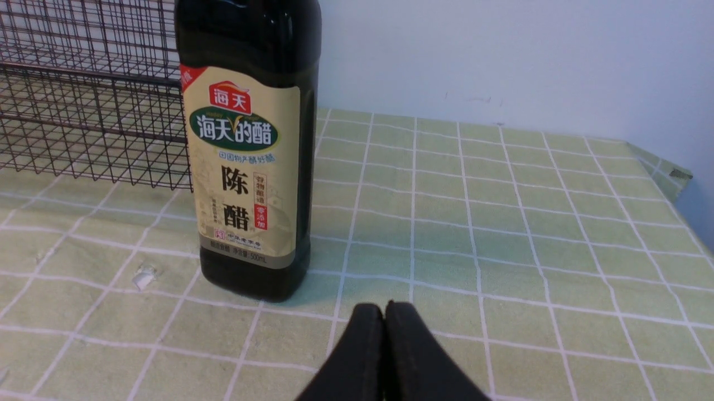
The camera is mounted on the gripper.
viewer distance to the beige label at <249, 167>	27.7 centimetres.
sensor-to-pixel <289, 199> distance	29.2 centimetres.
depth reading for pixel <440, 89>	57.5 centimetres.
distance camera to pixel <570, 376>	31.5 centimetres.
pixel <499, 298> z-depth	36.3 centimetres.
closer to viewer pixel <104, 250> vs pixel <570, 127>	Pixel <104, 250>.
